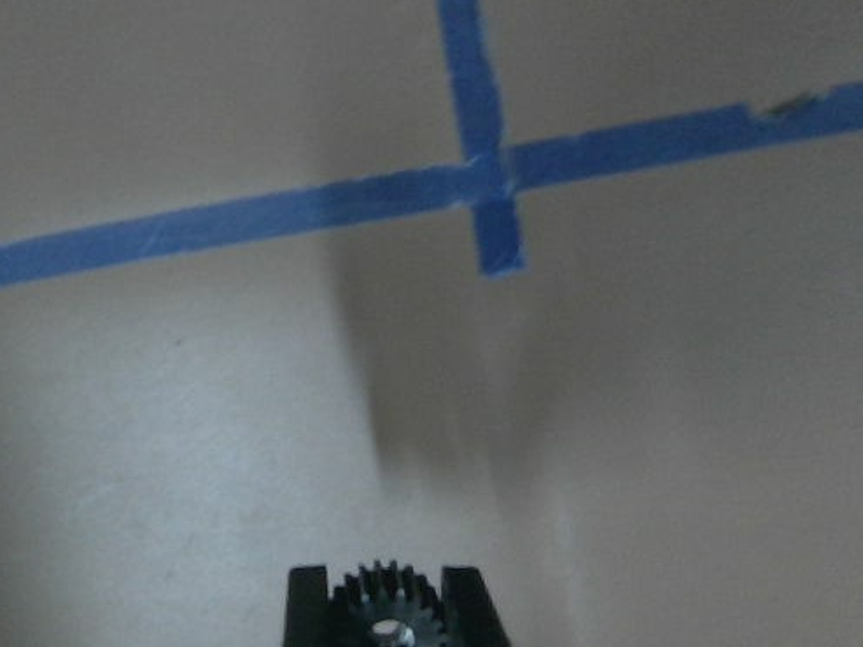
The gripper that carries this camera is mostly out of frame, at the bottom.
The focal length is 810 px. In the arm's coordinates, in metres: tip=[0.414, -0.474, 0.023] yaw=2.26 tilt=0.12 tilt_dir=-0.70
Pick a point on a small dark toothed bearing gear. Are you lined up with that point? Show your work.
Small dark toothed bearing gear: at (387, 626)
Spot straight below the gripper: (383, 618)
Offset right in the image: about 0.001 m
Offset up in the image: about 0.004 m
Image right, in the arm's axes = (cos(yaw), sin(yaw)) = (cos(2.26), sin(2.26)) = (-0.636, 0.772)
Image up, in the arm's axes = (-sin(yaw), cos(yaw)) = (-0.772, -0.636)
Move = offset right * image right + offset up * image up = 0.001 * (-0.636, 0.772) + 0.004 * (-0.772, -0.636) = (-0.004, -0.002) m
Target = tip + move = (0.414, -0.474) + (-0.004, -0.002) = (0.410, -0.476) m
Length of the move = sqrt((-0.004)^2 + (-0.002)^2) = 0.004 m
Lined up (within 0.02 m)? 0.004 < 0.02, so yes
